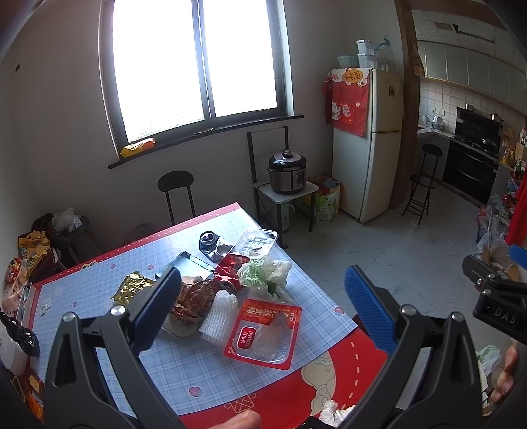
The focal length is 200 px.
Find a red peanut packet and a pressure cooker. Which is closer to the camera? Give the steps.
Red peanut packet: pixel (262, 338), depth: about 34.4 cm
Pressure cooker: pixel (286, 169), depth: about 133.7 cm
Depths: 34.4 < 133.7
Answer: red peanut packet
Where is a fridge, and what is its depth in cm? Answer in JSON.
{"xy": [365, 163], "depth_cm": 147.9}
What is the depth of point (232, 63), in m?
1.27
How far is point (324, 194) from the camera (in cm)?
176.4
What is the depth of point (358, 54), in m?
1.08
